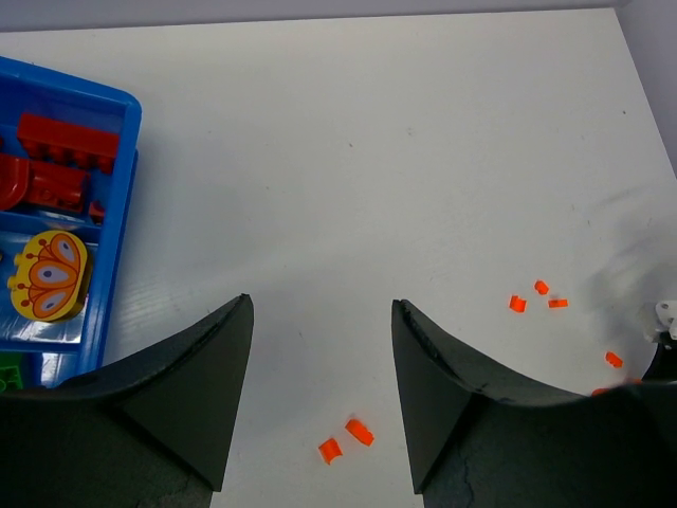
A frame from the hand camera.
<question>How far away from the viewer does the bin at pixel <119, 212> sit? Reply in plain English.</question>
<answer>The distance between the lens and the bin at pixel <119, 212> is 265 mm.</answer>
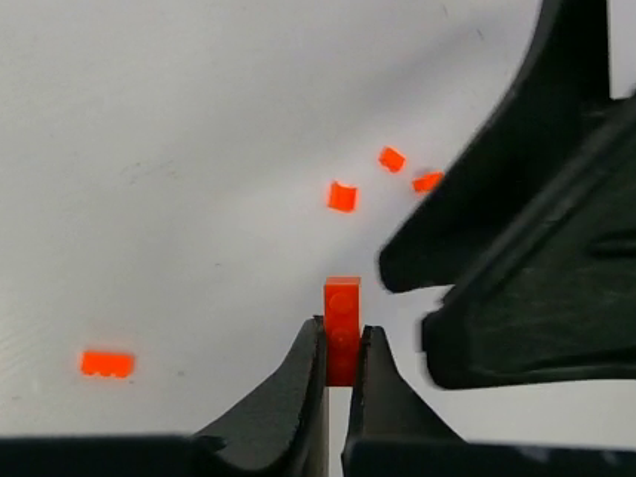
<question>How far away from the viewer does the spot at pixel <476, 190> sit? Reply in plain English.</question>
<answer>The distance between the lens and the spot at pixel <476, 190> is 168 mm.</answer>
